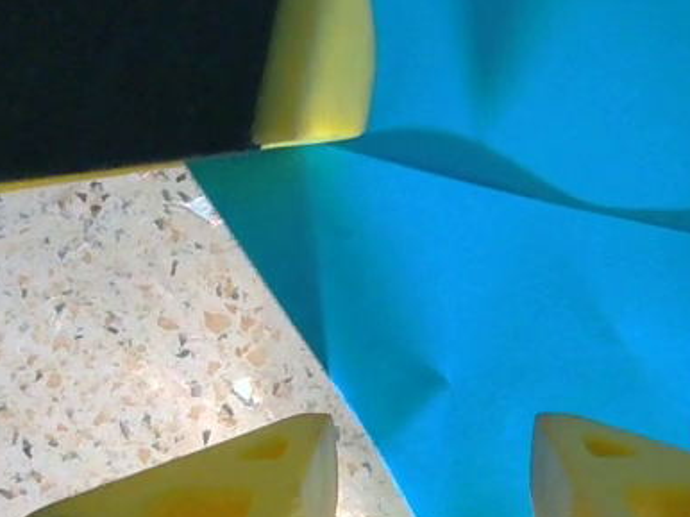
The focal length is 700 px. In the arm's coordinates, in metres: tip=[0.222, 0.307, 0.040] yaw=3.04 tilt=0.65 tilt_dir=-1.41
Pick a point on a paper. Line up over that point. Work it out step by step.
Paper: pixel (562, 290)
Going straight down, the gripper lands at: (464, 416)
Offset right in the image ≈ 0.017 m
Offset up in the image ≈ 0.021 m
Image right, in the arm's axes = (cos(yaw), sin(yaw)) = (cos(3.04), sin(3.04)) = (-0.995, 0.101)
Image up, in the arm's axes = (-sin(yaw), cos(yaw)) = (-0.101, -0.995)
Move = offset right × image right + offset up × image up = 0.017 × (-0.995, 0.101) + 0.021 × (-0.101, -0.995) = (-0.019, -0.019) m
Target = tip + move = (0.222, 0.307) + (-0.019, -0.019) = (0.203, 0.288) m
Distance to move = √((-0.019)² + (-0.019)²) = 0.027 m
Already lined up (within 0.02 m)? 0.027 ≥ 0.02, so no
